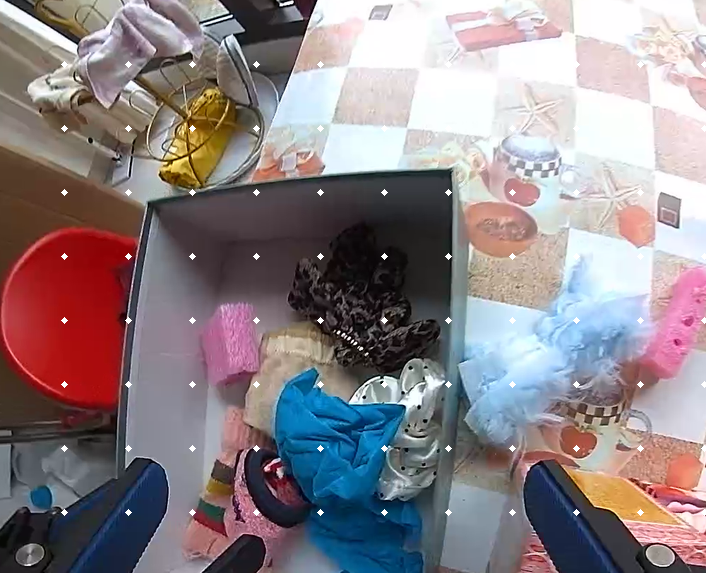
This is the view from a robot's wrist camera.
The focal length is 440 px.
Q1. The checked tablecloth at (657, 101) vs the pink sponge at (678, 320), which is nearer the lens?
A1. The pink sponge.

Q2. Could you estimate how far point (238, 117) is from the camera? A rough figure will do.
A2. About 110 cm.

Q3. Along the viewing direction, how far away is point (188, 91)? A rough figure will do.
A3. About 107 cm.

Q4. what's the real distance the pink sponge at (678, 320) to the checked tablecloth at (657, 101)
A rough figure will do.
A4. About 19 cm.

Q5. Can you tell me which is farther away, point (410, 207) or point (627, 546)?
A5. Point (410, 207).

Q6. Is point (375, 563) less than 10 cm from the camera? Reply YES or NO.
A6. NO.

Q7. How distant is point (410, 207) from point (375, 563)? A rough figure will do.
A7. About 23 cm.

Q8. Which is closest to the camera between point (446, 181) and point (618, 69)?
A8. Point (446, 181).

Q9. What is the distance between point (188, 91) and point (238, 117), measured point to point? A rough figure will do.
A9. About 17 cm.

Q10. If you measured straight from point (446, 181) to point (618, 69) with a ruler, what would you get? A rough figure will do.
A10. About 23 cm.

